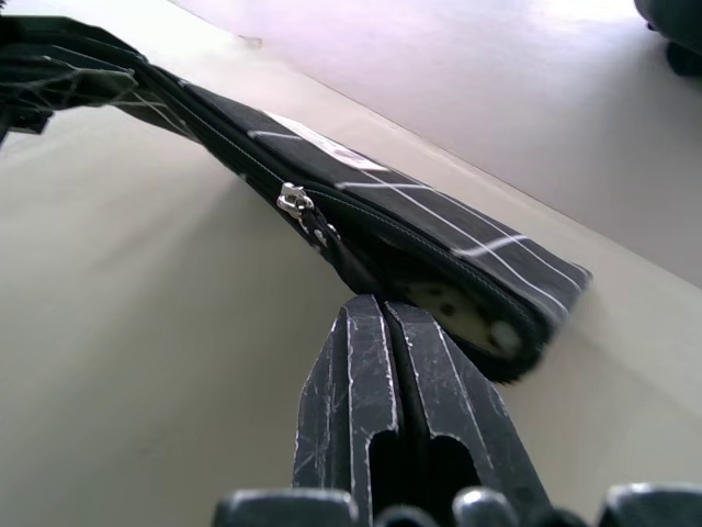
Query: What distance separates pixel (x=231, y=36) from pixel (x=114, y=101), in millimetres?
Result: About 242 mm.
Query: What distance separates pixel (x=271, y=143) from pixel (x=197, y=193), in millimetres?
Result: About 140 mm.
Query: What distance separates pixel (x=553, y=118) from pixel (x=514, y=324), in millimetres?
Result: About 232 mm.
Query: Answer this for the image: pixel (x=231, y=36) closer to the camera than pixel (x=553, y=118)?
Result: No.
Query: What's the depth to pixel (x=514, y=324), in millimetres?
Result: About 90 mm.
